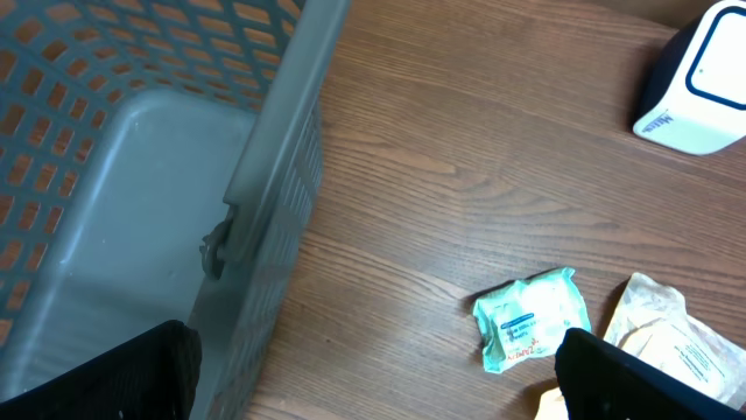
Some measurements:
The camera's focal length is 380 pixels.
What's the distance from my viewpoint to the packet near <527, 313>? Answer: 36.6 cm.
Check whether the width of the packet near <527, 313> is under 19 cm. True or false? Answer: True.
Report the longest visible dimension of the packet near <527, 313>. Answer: 10.6 cm.
